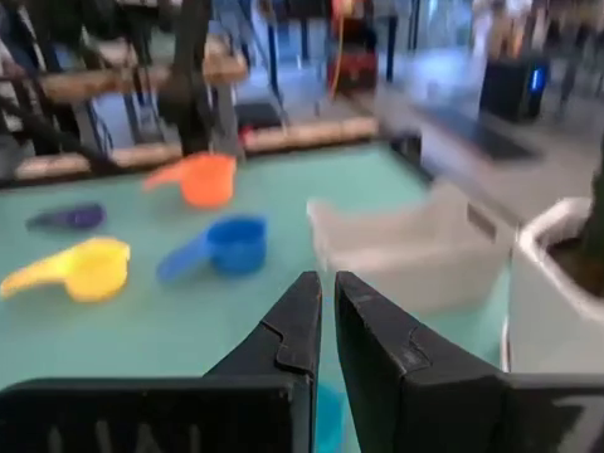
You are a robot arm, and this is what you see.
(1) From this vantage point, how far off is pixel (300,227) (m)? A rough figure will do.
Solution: 0.6 m
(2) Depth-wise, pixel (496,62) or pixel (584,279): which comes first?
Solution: Pixel (584,279)
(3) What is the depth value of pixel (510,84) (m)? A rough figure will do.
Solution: 3.2 m
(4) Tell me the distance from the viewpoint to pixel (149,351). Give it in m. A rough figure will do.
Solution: 0.4 m
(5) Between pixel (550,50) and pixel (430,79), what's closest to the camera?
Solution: Pixel (550,50)
